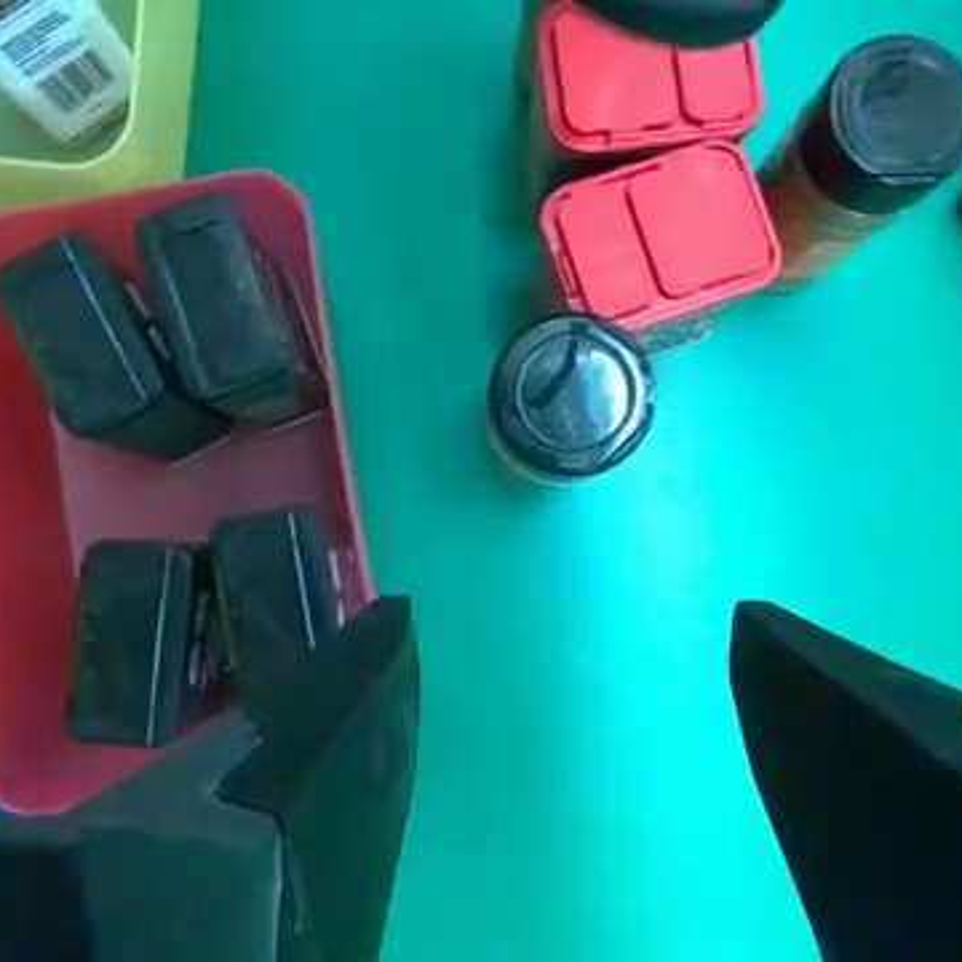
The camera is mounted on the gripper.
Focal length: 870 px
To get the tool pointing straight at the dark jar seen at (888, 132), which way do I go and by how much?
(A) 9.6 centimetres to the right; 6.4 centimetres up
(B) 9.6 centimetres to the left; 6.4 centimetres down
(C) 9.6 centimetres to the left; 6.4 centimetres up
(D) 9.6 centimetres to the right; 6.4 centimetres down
A
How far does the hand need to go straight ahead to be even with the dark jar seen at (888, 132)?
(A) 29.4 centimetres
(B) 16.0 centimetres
B
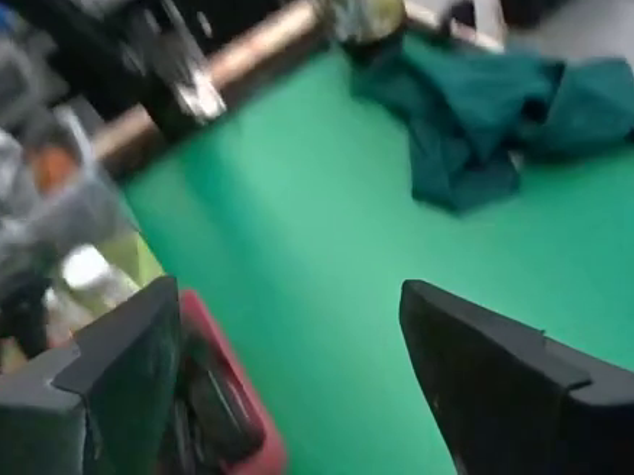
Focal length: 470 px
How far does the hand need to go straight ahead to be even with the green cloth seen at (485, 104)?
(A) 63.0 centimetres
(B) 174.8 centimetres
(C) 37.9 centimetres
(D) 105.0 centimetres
C
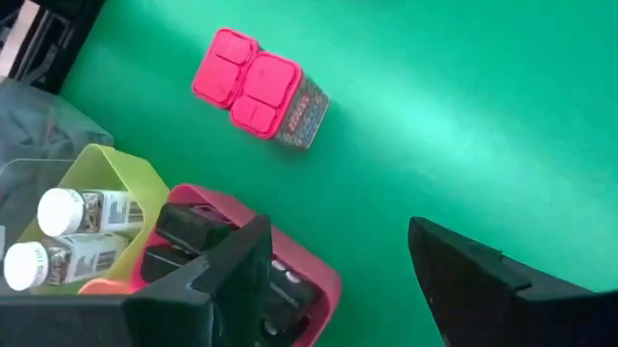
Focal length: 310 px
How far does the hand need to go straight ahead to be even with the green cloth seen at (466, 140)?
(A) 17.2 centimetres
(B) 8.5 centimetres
A
